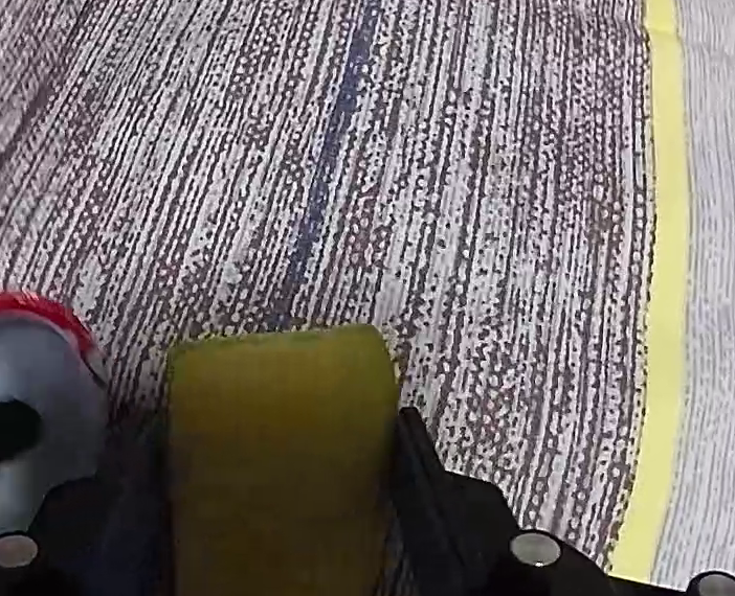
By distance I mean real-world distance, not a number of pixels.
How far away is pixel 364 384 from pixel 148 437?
3.9 centimetres

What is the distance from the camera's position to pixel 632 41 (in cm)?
16.6

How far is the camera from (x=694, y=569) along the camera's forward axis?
0.393ft

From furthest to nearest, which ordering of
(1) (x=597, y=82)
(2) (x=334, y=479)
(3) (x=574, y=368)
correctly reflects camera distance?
(1) (x=597, y=82)
(3) (x=574, y=368)
(2) (x=334, y=479)

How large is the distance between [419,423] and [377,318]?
2.8 centimetres

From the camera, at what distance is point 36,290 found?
0.136 meters

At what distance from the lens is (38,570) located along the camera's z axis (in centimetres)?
6.8

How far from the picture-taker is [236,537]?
10.8cm

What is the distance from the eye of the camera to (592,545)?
123mm

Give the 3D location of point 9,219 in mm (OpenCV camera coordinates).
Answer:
(-89, -20, 143)

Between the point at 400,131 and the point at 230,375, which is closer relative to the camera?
the point at 230,375

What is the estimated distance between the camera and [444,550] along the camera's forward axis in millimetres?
85

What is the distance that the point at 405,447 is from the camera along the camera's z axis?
0.110 meters

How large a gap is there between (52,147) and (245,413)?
94mm

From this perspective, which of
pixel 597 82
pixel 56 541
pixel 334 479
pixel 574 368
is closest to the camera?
pixel 56 541

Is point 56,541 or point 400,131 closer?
point 56,541

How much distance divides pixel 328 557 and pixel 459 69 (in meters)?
0.122

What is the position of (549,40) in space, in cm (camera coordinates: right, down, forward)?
(5.3, -7.1, 16.5)

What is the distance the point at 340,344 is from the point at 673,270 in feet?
0.276

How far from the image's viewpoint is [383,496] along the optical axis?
115mm

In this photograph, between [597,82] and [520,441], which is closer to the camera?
[520,441]

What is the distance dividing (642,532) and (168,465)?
9.8 centimetres

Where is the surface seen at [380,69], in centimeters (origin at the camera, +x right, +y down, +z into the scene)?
(0.4, -5.9, 16.0)
